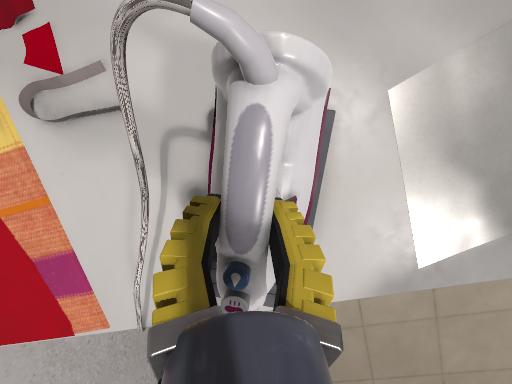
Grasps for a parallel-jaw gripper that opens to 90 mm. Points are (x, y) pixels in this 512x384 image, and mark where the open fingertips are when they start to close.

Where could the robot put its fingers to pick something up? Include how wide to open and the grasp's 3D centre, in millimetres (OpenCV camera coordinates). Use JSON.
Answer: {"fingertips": [[63, 109], [71, 128]], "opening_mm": 25, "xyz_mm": [-246, -95, 260]}

